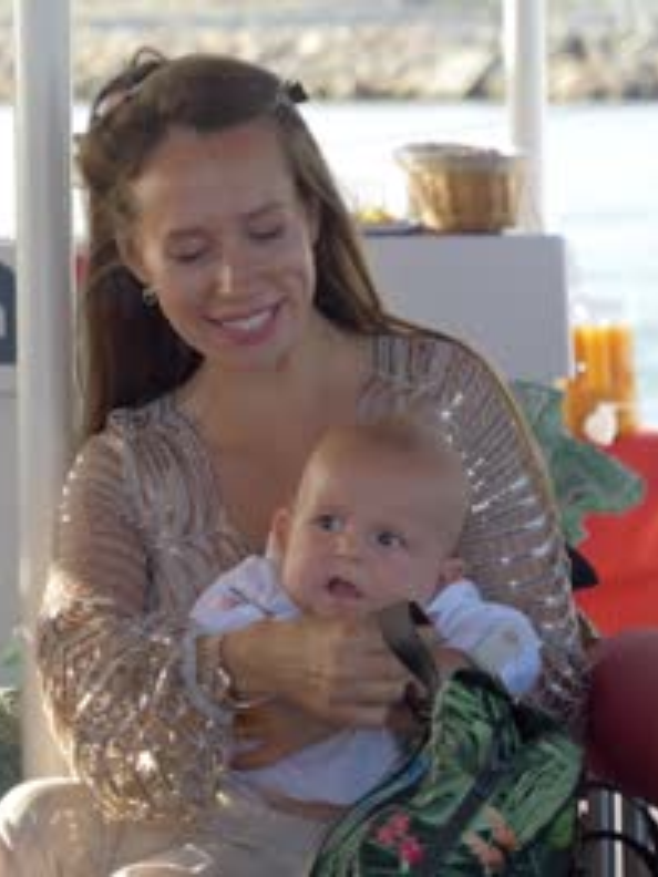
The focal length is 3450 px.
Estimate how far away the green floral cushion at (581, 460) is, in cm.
380.5
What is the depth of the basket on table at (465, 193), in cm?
444.1
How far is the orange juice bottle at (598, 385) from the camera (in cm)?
594.5
